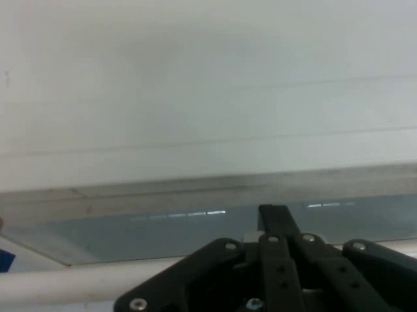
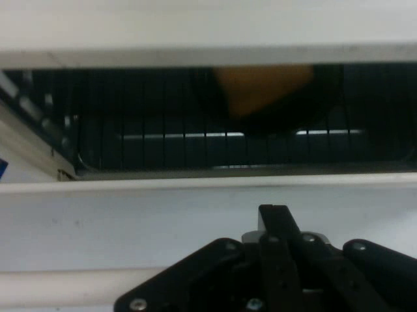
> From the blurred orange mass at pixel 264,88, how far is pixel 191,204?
16.2 cm
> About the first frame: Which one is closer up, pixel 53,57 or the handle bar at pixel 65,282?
the handle bar at pixel 65,282
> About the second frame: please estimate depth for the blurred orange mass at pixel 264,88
41.2 cm
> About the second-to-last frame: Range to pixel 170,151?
22.1 cm
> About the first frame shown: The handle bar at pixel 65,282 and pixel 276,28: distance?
19.5 cm
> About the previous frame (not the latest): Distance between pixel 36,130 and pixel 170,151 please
7.9 cm
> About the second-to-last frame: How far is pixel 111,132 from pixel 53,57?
6.8 cm
